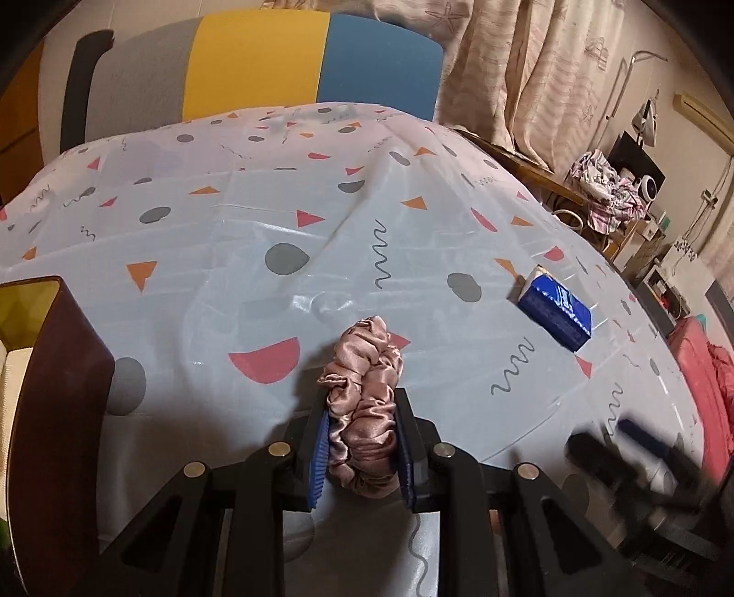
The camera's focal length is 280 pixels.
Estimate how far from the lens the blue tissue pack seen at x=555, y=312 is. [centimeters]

19.1 centimeters.

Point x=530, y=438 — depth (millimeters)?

That's 133 millimeters.

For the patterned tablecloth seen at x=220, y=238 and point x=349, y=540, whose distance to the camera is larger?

The more distant is the patterned tablecloth seen at x=220, y=238.

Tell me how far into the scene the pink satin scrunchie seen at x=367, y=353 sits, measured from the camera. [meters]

Around 0.116 meters.

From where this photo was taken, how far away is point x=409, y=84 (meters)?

Somewhere near 0.617 meters.

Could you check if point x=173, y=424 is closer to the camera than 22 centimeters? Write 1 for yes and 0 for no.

1

